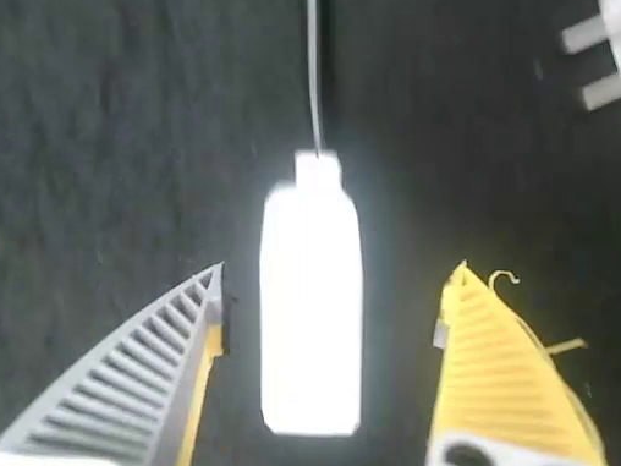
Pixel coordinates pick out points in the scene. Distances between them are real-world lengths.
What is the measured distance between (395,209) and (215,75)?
0.050m

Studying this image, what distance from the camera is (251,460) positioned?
147 millimetres

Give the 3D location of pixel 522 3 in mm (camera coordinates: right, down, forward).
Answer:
(44, -48, 116)

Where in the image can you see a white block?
[311, 323]

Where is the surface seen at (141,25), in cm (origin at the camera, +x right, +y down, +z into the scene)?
(-3.5, -4.3, 11.3)

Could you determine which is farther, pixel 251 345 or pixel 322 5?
pixel 251 345

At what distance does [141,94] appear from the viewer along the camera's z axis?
4.60 inches

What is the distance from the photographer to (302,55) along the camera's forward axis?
116 millimetres

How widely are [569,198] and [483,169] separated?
0.021 metres

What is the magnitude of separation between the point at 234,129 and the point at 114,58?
0.095ft

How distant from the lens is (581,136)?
12.6 cm

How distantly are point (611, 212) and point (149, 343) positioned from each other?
0.105 meters

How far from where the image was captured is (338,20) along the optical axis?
0.115 m

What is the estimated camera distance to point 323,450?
0.481ft

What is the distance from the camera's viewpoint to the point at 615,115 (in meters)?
0.124

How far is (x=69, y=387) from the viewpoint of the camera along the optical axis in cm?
8.8

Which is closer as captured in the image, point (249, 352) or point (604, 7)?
point (604, 7)

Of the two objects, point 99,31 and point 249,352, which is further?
point 249,352
